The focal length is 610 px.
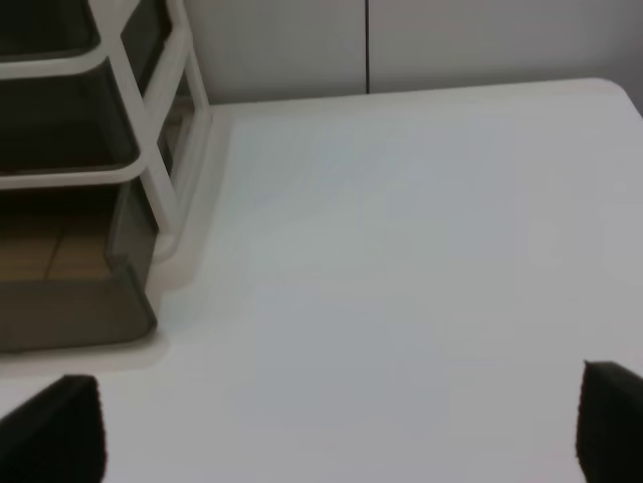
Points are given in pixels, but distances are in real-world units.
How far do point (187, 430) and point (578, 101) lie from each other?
54.0 centimetres

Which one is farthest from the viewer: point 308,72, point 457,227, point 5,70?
point 308,72

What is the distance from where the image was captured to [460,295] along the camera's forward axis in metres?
0.476

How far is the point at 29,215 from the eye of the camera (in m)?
0.533

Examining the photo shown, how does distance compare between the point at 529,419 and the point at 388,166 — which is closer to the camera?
the point at 529,419

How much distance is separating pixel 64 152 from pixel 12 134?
0.035 metres

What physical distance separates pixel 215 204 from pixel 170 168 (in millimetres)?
53

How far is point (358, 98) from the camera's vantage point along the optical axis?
0.716 m

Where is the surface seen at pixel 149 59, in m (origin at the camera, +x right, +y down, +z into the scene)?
(-0.157, -0.165, 0.556)

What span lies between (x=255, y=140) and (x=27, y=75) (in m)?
0.292

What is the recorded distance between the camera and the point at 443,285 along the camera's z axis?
484 millimetres

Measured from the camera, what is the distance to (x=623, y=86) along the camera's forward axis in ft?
2.473

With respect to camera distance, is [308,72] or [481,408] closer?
[481,408]

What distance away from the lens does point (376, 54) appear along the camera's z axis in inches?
28.54

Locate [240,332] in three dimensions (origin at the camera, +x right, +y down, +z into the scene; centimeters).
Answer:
(-6.3, 6.7, 46.0)

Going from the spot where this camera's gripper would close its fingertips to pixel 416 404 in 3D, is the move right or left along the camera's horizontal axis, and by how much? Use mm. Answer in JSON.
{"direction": "right", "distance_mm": 60}

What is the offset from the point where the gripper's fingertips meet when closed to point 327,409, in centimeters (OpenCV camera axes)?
(0.0, 8.2, 29.2)

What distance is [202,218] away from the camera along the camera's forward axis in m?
0.562

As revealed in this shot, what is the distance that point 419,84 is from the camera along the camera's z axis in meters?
0.749

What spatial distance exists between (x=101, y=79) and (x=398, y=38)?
40.0 cm

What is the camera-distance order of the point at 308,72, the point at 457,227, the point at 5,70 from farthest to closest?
the point at 308,72, the point at 457,227, the point at 5,70

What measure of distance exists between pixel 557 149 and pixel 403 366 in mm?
309

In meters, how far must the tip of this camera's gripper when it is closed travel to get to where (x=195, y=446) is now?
0.308

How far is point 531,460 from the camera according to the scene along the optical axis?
381 mm

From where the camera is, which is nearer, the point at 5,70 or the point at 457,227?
the point at 5,70

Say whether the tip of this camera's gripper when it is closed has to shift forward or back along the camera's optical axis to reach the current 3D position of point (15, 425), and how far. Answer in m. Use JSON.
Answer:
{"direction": "back", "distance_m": 0.024}

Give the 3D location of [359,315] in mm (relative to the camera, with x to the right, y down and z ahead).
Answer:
(27, 55, 466)
